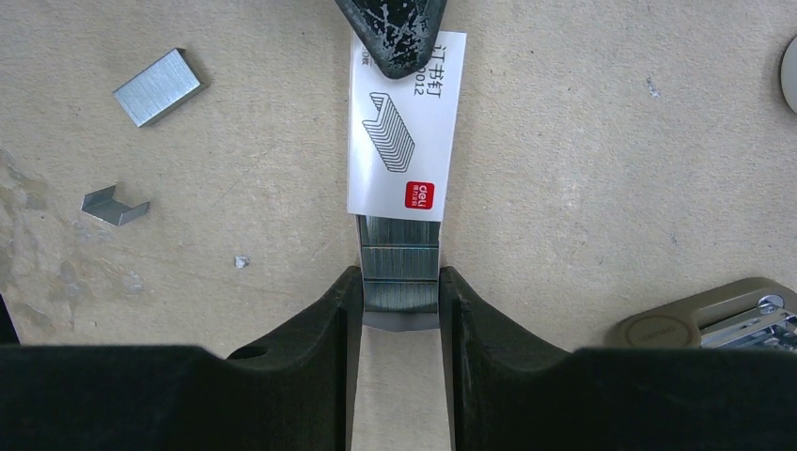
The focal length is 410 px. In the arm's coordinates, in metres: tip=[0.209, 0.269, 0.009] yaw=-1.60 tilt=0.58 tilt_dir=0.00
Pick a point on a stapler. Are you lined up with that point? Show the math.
Stapler: at (700, 324)
Going straight down, the gripper lands at: (401, 273)
Gap right in the picture: about 0.109 m
Gap up in the picture: about -0.016 m
Picture right, in the arm's axes = (cos(yaw), sin(yaw)) = (cos(-1.60), sin(-1.60)) = (-0.029, -1.000)
Picture up, in the arm's axes = (-sin(yaw), cos(yaw)) = (1.000, -0.029)
Move = gap right * picture right + gap up * picture up = 0.109 * (-0.029, -1.000) + (-0.016) * (1.000, -0.029) = (-0.019, -0.109) m
New position = tip + move = (0.209, 0.269) + (-0.019, -0.109) = (0.190, 0.160) m
Distance to move = sqrt((-0.019)^2 + (-0.109)^2) = 0.111 m
Lined up (within 0.02 m)? 0.111 >= 0.02, so no
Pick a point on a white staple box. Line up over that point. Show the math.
White staple box: at (404, 141)
Going straight down, the gripper lands at: (401, 273)
Gap right in the picture: about 0.001 m
Gap up in the picture: about 0.049 m
Picture right, in the arm's axes = (cos(yaw), sin(yaw)) = (cos(-1.60), sin(-1.60)) = (-0.029, -1.000)
Picture up, in the arm's axes = (-sin(yaw), cos(yaw)) = (1.000, -0.029)
Move = gap right * picture right + gap up * picture up = 0.001 * (-0.029, -1.000) + 0.049 * (1.000, -0.029) = (0.049, -0.002) m
New position = tip + move = (0.209, 0.269) + (0.049, -0.002) = (0.258, 0.267) m
Distance to move = sqrt(0.049^2 + (-0.002)^2) = 0.049 m
Already lined up (within 0.02 m)? 0.049 >= 0.02, so no
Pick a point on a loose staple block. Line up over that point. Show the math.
Loose staple block: at (158, 86)
Going straight down, the gripper lands at: (401, 273)
Gap right in the picture: about -0.076 m
Gap up in the picture: about 0.065 m
Picture right, in the arm's axes = (cos(yaw), sin(yaw)) = (cos(-1.60), sin(-1.60)) = (-0.029, -1.000)
Picture up, in the arm's axes = (-sin(yaw), cos(yaw)) = (1.000, -0.029)
Move = gap right * picture right + gap up * picture up = -0.076 * (-0.029, -1.000) + 0.065 * (1.000, -0.029) = (0.067, 0.074) m
New position = tip + move = (0.209, 0.269) + (0.067, 0.074) = (0.276, 0.343) m
Distance to move = sqrt(0.067^2 + 0.074^2) = 0.100 m
Already lined up (within 0.02 m)? 0.100 >= 0.02, so no
